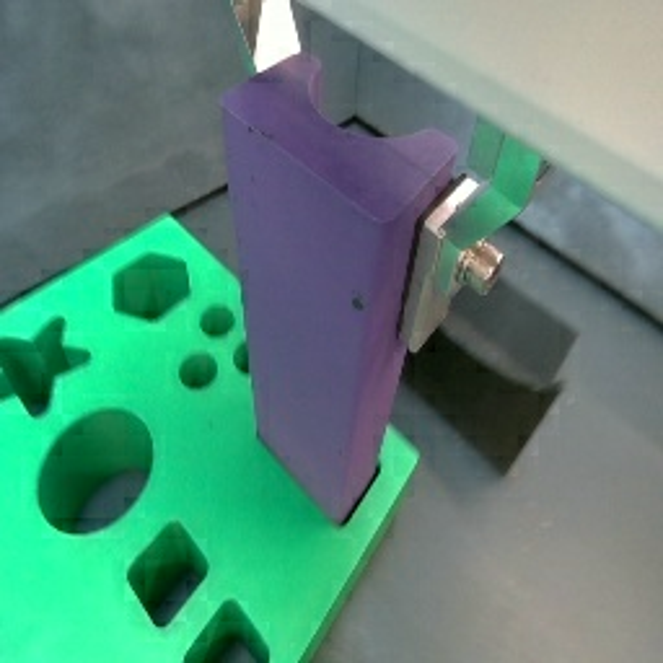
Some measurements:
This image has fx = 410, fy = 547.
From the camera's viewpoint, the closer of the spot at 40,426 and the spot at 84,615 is the spot at 84,615.
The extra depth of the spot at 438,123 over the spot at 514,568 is 24 centimeters.
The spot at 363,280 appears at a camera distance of 11 centimeters.
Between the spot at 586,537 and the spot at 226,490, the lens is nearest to the spot at 226,490.
